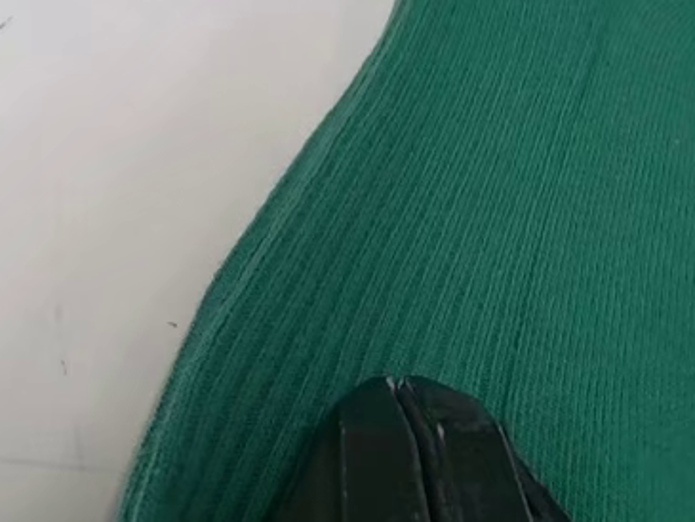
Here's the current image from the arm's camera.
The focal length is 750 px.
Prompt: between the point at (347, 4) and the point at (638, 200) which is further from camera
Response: the point at (347, 4)

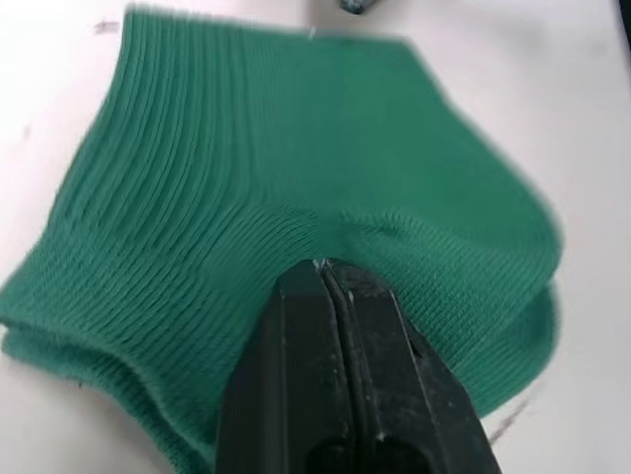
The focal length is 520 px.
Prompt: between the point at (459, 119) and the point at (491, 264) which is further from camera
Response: the point at (459, 119)

